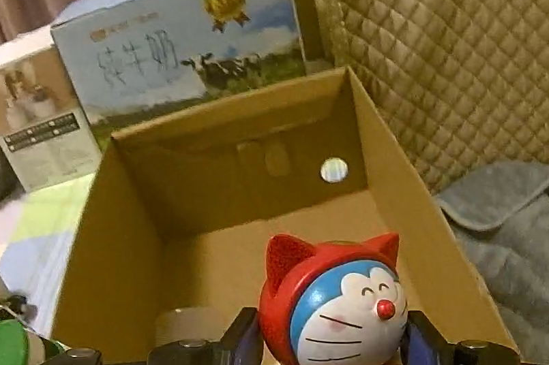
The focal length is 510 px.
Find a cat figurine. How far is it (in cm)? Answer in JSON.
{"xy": [331, 307], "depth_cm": 12.1}
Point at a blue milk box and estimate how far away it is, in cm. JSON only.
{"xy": [168, 40], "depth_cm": 53.8}
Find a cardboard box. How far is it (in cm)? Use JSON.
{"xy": [20, 83], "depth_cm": 52.4}
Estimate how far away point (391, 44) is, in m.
0.68
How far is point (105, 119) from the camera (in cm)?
57.4
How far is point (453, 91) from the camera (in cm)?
72.2
